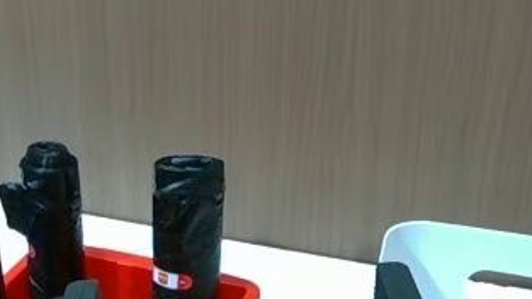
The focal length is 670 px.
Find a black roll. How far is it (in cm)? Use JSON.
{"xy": [189, 184], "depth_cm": 41.8}
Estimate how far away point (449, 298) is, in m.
0.467
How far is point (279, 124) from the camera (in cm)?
60.9
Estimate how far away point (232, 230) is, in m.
0.659
